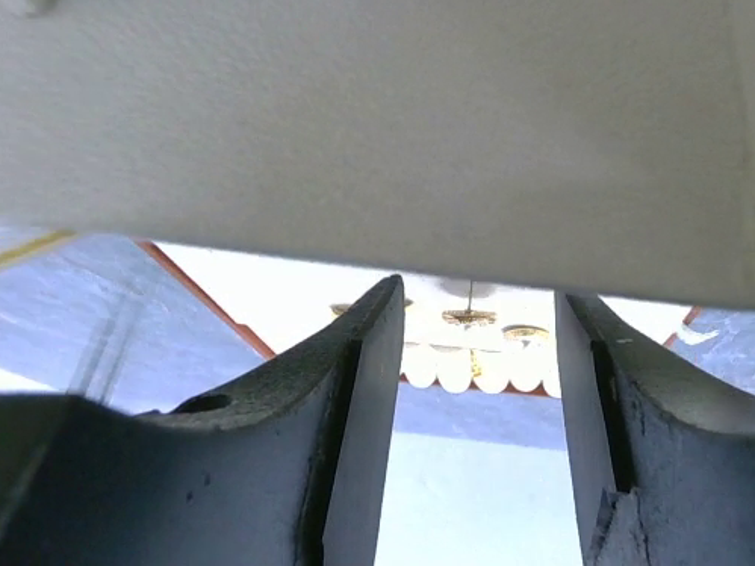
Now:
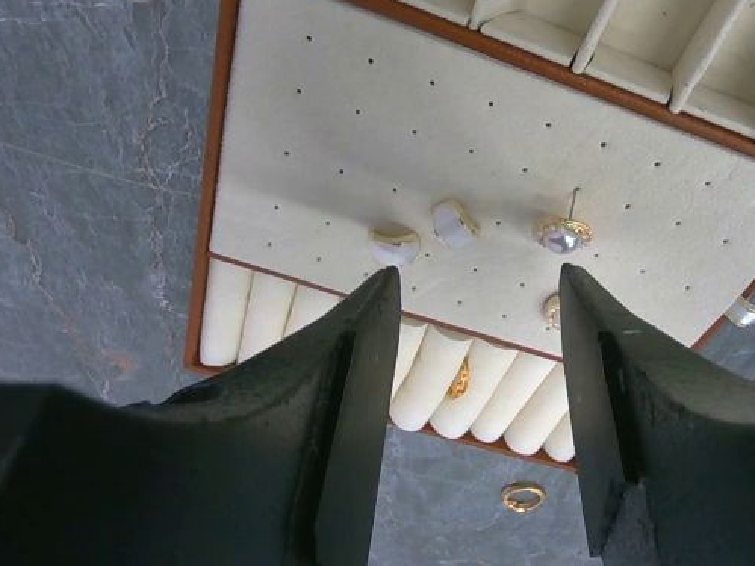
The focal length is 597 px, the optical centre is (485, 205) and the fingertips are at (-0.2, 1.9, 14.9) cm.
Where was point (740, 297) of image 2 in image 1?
[682, 324]
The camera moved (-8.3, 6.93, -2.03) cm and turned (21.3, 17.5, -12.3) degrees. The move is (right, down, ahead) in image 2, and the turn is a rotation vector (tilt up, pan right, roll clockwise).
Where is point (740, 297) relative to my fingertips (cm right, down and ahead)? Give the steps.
Match in image 1: (682, 324)
Lens distortion: small
Corrected for the turn = (682, 324) rotated by (-21.3, -17.5, 12.3) degrees = (450, 599)
Disparity in y = 599 − 297 = 302 px
Pixels from centre = 599 − 205 = 394 px
Depth = (focal length × move down − pixels from centre × move ahead) / disparity = (597 × 6.93 − 394 × (-2.03)) / 302 = (4137.21 − (-799.82)) / 302 = 4937.03 / 302 = 16.3 cm
Right of the camera = (x − centre x) × depth / focal length = (740 − 485) × 16.3 / 597 = 7.0 cm
Down from the camera = (y − centre y) × depth / focal length = (297 − 205) × 16.3 / 597 = 2.5 cm
From the fingertips = (right, down, depth) − fingertips = (7.0, 2.5, 16.3) − (-0.2, 1.9, 14.9) = (7.2, 0.6, 1.4) cm
Between the fingers? no
